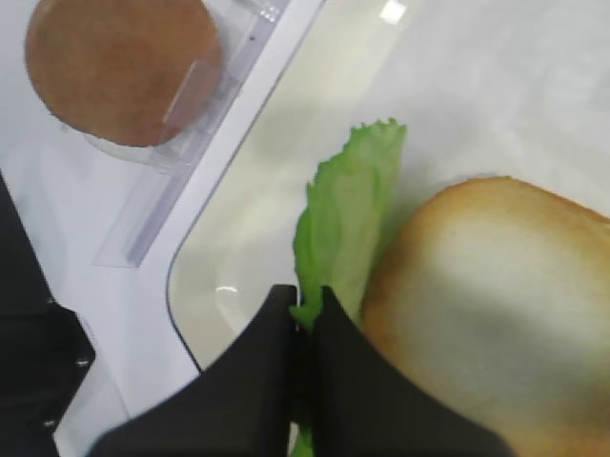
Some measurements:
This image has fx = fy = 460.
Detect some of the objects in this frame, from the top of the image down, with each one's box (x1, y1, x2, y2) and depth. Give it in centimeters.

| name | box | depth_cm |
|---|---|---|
| brown round patty | [26, 0, 222, 147] | 23.6 |
| clear plastic holder | [86, 0, 290, 268] | 26.9 |
| white tray | [169, 0, 610, 367] | 16.8 |
| bread bun | [362, 178, 610, 457] | 15.0 |

